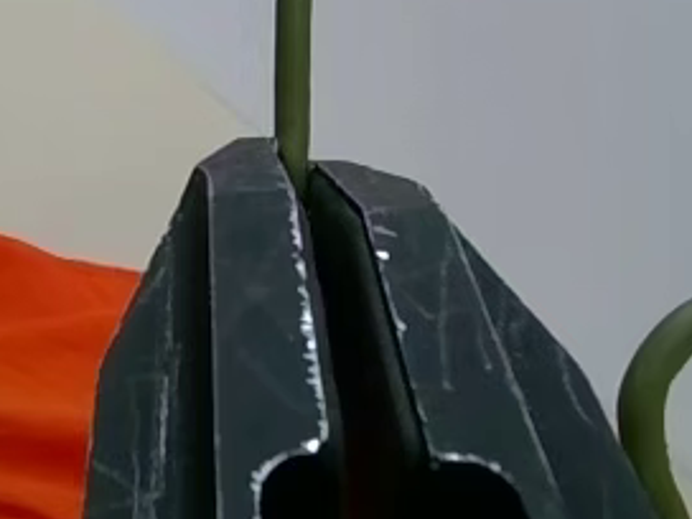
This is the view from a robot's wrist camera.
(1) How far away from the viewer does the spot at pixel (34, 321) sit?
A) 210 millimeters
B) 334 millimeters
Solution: B
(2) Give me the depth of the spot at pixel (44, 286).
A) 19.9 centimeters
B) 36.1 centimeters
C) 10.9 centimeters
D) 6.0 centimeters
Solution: B
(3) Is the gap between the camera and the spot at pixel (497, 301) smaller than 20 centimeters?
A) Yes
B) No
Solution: A
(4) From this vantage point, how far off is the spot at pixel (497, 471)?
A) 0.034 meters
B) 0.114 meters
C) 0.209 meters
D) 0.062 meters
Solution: D
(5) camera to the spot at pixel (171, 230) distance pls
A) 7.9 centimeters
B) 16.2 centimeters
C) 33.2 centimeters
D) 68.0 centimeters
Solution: A
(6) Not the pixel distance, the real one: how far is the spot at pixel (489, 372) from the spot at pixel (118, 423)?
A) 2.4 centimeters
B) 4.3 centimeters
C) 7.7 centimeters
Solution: A
